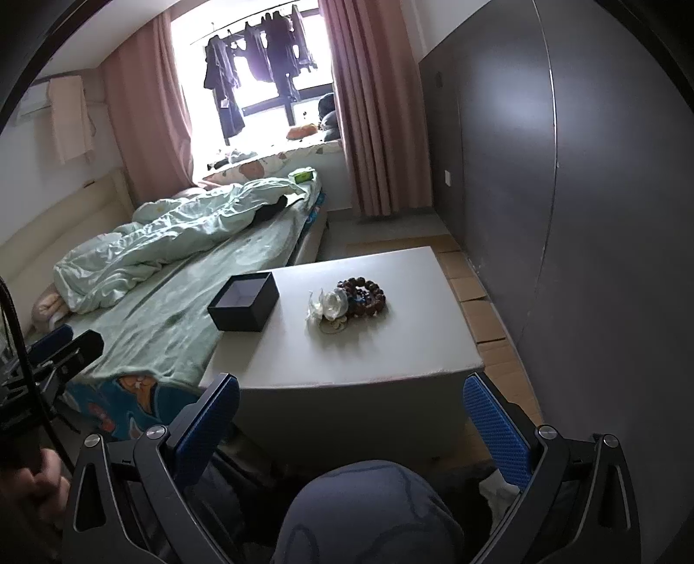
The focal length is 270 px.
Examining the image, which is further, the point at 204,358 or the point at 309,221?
the point at 309,221

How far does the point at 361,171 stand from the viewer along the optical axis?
1670 mm

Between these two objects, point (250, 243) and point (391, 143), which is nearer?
point (250, 243)

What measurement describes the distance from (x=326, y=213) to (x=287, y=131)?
1.06m

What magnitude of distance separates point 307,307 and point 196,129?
2.30 meters

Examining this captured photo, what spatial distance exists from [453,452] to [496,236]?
0.77 meters

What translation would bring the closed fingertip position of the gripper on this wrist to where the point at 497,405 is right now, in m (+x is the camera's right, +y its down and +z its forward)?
(0.051, 0.002, -0.050)

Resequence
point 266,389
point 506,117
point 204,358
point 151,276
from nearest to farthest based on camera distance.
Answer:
point 266,389, point 204,358, point 506,117, point 151,276

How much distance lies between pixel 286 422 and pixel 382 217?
1.79 metres

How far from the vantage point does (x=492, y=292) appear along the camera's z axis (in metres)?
1.02

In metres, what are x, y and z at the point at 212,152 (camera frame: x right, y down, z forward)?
(-1.460, -1.550, 2.235)

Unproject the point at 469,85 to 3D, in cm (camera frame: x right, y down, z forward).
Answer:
(47.7, -86.2, 73.9)

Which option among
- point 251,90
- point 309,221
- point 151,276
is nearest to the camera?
point 151,276

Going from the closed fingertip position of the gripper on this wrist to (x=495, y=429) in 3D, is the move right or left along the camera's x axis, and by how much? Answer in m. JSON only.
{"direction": "right", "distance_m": 0.050}

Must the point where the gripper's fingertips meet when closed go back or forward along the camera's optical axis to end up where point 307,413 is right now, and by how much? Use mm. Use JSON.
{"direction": "forward", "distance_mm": 252}

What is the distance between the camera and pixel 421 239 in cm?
157.2

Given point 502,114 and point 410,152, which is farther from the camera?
point 410,152

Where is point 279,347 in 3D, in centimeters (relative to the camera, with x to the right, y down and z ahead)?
(-11.5, 7.9, 41.9)

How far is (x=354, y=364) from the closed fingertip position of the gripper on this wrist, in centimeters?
24.3

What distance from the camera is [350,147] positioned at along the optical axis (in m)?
1.58

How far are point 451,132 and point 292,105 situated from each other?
1.93 meters

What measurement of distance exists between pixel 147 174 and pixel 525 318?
9.015 ft

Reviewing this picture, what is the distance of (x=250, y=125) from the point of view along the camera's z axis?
2.29 m

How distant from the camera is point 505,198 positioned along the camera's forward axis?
764 mm

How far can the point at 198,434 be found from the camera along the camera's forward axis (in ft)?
0.22

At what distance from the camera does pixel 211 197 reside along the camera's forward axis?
4.222ft

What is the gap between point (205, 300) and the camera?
1.910ft
